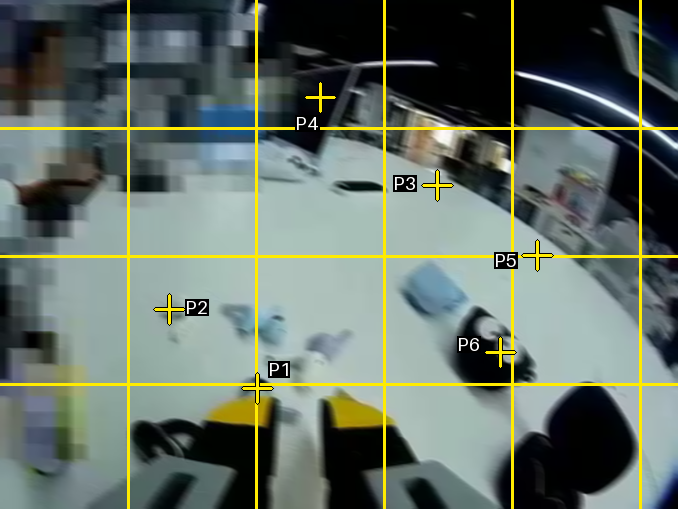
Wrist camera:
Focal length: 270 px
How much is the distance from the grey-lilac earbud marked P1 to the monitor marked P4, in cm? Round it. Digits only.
62
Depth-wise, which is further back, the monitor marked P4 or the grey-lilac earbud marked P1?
monitor
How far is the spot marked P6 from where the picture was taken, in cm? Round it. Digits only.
16
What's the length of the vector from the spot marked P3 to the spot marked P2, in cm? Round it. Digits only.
86
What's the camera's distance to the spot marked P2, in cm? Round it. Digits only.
16
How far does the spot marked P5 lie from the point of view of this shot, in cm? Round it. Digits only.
52
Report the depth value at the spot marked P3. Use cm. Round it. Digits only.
85
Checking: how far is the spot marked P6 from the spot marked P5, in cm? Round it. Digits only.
51
